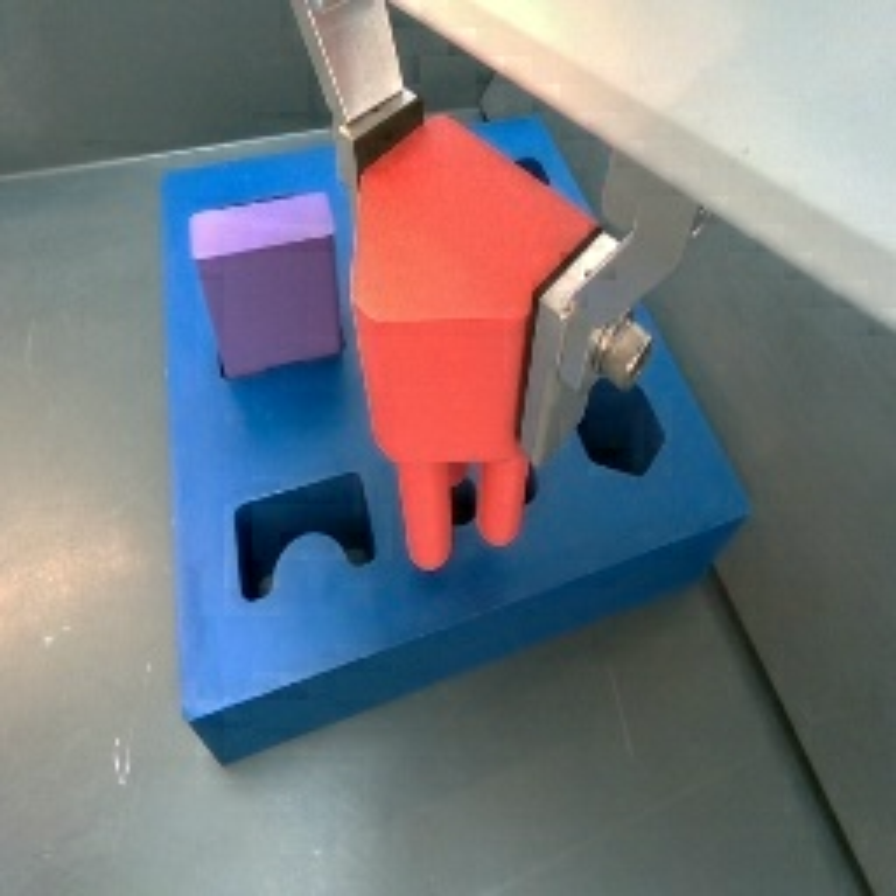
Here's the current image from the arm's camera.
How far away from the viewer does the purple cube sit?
21.0 cm

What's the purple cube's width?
4.9 cm

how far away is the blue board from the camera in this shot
22.7 cm

